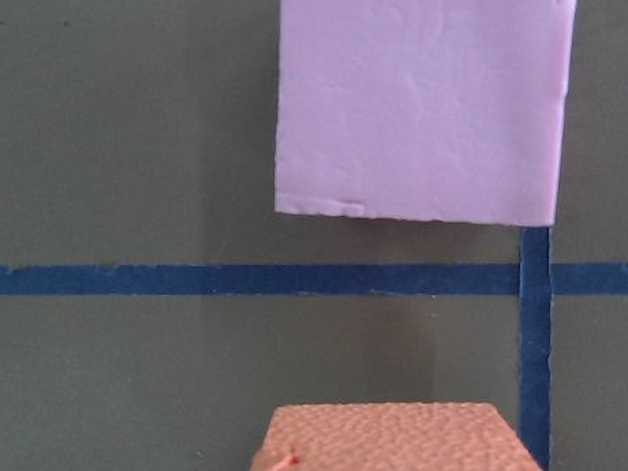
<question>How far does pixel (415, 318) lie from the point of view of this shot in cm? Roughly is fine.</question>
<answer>19 centimetres</answer>
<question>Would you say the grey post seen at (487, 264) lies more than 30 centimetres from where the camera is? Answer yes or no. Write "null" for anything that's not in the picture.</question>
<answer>null</answer>
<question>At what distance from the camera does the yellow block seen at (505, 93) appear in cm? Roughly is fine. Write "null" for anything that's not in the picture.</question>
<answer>null</answer>
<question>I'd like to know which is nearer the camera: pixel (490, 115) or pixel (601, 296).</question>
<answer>Pixel (490, 115)</answer>
